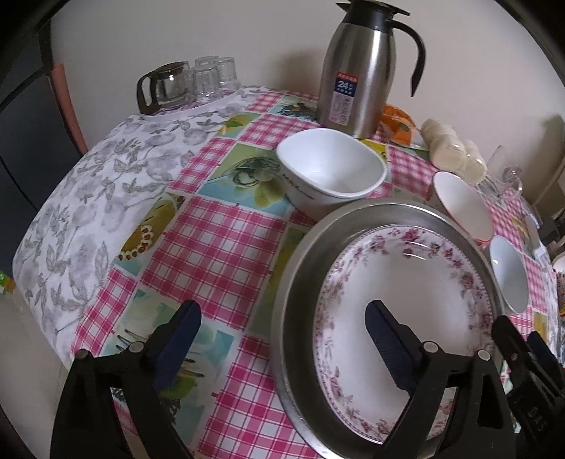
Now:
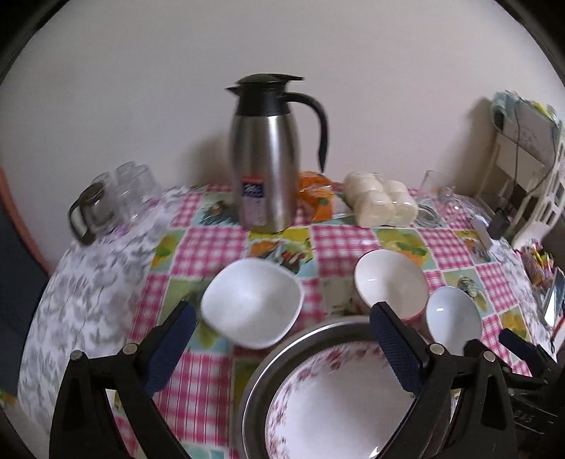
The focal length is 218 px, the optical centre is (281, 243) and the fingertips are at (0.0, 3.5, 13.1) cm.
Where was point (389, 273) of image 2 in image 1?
[462, 201]
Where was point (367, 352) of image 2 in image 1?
[441, 249]
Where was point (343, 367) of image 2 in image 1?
[413, 258]
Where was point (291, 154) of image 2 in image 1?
[387, 72]
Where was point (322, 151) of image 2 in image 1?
[415, 77]
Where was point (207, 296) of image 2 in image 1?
[284, 144]
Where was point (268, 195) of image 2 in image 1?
[357, 98]
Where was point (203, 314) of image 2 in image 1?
[278, 158]
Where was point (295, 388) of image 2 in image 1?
[363, 257]
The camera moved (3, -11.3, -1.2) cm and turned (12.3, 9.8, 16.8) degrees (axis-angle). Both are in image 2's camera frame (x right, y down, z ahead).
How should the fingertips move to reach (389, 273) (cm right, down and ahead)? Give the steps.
Same point in image 1: (462, 201)
Lens distortion: too large to triangulate
Depth ≈ 30.4 cm
Right of the camera ≈ 16.7 cm
Down from the camera ≈ 4.7 cm
Offset = (right, down, depth) - fingertips = (16.7, 4.7, 30.4) - (0.0, 3.5, 13.1) = (16.7, 1.2, 17.3) cm
Between the fingers? no
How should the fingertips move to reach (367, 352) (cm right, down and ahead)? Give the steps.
Same point in image 1: (441, 249)
Lens distortion: too large to triangulate
Depth ≈ 20.1 cm
Right of the camera ≈ 9.3 cm
Down from the camera ≈ 11.8 cm
Offset = (right, down, depth) - fingertips = (9.3, 11.8, 20.1) - (0.0, 3.5, 13.1) = (9.3, 8.3, 7.0) cm
Between the fingers? no
